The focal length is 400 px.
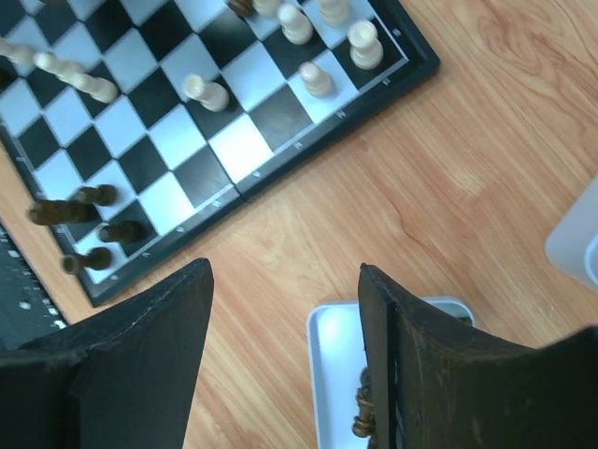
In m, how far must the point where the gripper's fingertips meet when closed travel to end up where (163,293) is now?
0.051

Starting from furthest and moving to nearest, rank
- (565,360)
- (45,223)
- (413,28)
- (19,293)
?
(19,293)
(45,223)
(413,28)
(565,360)

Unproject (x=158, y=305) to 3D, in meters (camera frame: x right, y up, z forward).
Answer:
(-0.035, -0.020, 0.100)

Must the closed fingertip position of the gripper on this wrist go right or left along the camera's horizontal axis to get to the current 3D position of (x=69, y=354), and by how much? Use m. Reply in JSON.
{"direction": "left", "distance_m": 0.032}

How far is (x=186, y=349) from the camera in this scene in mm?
114

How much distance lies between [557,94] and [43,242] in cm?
37.2

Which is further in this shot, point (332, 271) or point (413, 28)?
point (332, 271)

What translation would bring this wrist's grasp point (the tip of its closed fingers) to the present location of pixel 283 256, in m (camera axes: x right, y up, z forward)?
(-0.005, -0.004, 0.120)

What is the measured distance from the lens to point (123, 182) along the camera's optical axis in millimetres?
277

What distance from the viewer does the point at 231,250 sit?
27.8cm

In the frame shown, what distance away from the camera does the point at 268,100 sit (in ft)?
0.814

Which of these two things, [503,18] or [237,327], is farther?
[237,327]

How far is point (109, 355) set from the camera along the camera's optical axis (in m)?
0.070

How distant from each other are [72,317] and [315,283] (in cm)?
19.8

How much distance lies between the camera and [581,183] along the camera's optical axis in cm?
22.5

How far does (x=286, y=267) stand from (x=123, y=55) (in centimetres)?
18.1

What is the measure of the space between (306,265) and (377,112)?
0.106m

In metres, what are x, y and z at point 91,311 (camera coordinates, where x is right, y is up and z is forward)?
(-0.160, -0.067, 0.309)

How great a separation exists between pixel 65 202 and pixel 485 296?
277 mm

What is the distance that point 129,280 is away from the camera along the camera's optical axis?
0.921 feet

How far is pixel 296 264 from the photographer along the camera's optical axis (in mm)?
267

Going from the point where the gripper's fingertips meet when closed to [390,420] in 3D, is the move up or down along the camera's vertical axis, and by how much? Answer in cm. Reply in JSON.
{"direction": "down", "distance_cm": 2.9}

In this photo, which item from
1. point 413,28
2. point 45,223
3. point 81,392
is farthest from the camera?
point 45,223

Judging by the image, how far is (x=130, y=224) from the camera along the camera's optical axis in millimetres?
271

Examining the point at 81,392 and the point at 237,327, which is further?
the point at 237,327

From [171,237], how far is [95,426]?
21.3 cm

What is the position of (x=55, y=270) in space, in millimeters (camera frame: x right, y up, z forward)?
(-192, -37, 315)
